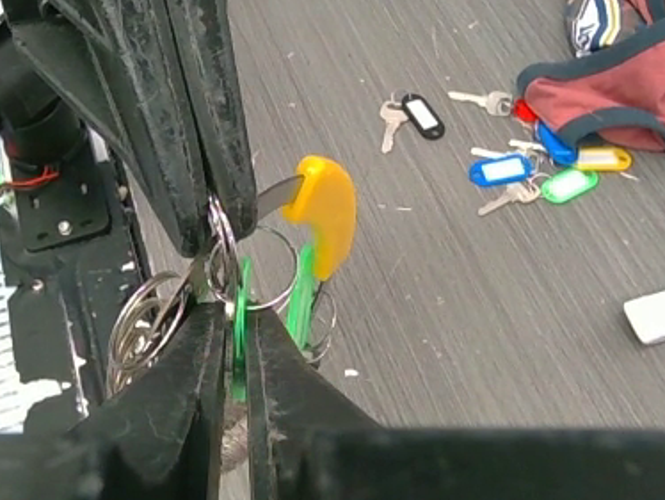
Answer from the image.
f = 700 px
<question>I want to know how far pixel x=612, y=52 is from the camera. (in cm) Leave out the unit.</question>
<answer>57.5</answer>
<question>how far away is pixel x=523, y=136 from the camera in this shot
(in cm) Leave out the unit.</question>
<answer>58.3</answer>
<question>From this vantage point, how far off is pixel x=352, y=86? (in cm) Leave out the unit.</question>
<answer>60.5</answer>
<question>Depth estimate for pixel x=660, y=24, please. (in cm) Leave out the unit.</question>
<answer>55.5</answer>
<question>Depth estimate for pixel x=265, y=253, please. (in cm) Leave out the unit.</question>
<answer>52.5</answer>
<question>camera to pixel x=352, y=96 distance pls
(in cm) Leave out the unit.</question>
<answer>59.9</answer>
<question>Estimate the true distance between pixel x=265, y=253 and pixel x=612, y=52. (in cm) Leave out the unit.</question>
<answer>31.7</answer>
